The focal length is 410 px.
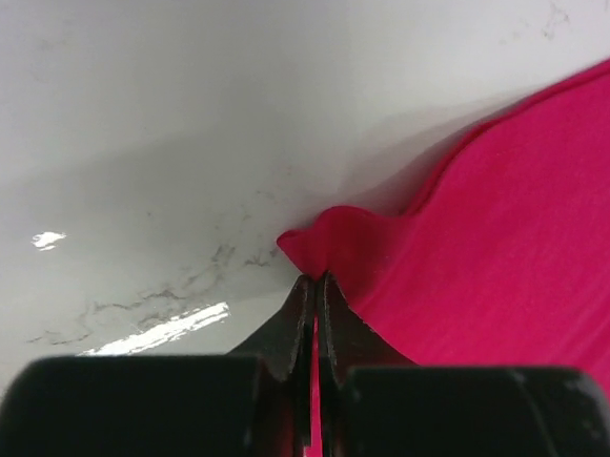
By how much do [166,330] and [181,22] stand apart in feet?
0.308

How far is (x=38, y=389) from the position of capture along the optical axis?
3.3 cm

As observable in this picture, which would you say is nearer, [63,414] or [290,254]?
[63,414]

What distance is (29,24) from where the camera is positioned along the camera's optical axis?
0.088m

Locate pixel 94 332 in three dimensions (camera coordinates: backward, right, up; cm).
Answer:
(-12.8, -6.5, -3.2)

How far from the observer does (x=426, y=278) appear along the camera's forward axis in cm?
17.2

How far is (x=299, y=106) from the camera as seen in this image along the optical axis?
0.119 meters

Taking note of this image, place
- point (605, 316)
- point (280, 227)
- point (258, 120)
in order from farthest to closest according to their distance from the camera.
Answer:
point (605, 316) > point (280, 227) > point (258, 120)

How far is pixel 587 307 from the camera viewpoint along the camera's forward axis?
0.805 feet

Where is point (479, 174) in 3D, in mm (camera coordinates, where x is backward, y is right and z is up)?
(-157, 67, 21)

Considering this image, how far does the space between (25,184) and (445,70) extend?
0.125 metres

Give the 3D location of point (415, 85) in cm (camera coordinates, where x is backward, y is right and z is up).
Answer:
(-13.1, 3.6, 4.6)

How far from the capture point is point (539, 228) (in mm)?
189

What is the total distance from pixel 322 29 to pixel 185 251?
0.075 meters

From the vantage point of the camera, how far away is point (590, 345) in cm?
27.4

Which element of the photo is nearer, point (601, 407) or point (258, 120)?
point (601, 407)

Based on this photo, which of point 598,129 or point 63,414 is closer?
point 63,414

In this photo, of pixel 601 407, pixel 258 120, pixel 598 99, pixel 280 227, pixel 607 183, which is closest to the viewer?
pixel 601 407

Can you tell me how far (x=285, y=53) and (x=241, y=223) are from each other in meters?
0.052

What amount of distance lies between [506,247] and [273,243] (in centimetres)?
11.2

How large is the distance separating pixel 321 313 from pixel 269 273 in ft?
0.142

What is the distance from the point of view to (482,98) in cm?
14.5

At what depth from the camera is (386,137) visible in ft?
0.448
